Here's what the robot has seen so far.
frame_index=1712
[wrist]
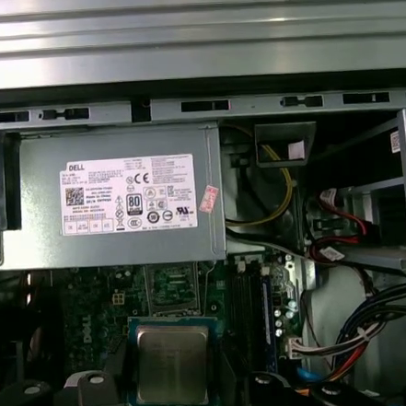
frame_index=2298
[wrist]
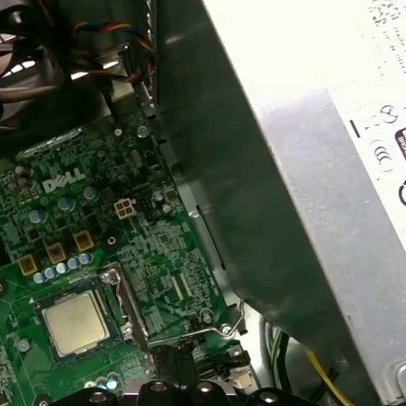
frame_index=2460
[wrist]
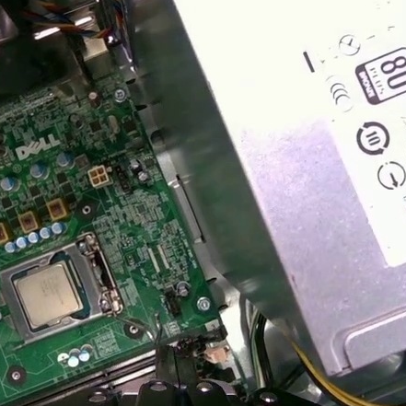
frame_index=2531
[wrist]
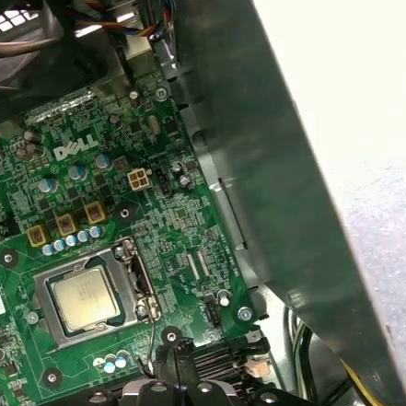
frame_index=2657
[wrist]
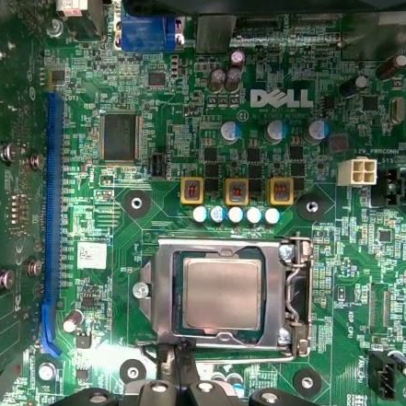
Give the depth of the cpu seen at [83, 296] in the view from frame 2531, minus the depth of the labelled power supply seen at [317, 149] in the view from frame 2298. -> 12.0 cm
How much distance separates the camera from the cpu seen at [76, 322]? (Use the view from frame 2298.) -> about 21.5 cm
